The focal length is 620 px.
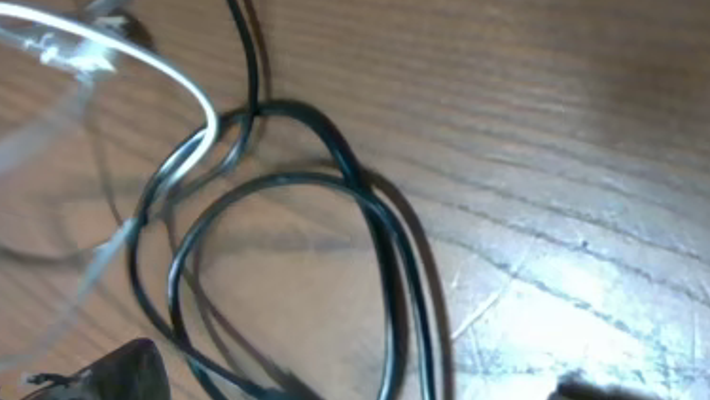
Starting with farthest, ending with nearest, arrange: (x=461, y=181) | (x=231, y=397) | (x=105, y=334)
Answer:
(x=105, y=334) > (x=231, y=397) > (x=461, y=181)

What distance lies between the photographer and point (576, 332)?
0.162m

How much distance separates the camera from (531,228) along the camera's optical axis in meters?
0.166

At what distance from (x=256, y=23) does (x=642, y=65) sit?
0.429 ft

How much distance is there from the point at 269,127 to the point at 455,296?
0.288ft

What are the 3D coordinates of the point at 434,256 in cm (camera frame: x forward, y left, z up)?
(18.6, -2.5, -1.7)

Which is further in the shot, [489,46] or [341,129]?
[341,129]

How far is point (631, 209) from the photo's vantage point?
0.148 meters

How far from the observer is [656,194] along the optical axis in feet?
0.472

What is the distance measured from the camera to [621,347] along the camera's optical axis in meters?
0.155

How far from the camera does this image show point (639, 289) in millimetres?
150

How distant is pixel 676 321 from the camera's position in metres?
0.145

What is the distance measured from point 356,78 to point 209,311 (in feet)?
0.379

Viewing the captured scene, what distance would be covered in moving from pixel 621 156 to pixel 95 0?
22.4 centimetres

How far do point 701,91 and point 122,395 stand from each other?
13.2cm

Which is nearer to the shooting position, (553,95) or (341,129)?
(553,95)

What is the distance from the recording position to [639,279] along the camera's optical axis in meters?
0.150

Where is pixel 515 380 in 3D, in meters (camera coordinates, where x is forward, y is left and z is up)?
(0.175, -0.047, -0.052)

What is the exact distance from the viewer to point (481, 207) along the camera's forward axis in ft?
0.571

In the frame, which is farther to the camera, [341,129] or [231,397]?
[231,397]

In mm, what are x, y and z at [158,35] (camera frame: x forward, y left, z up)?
(248, 75, 64)

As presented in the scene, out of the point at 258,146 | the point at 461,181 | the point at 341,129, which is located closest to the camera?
the point at 461,181

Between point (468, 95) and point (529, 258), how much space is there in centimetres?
4.9
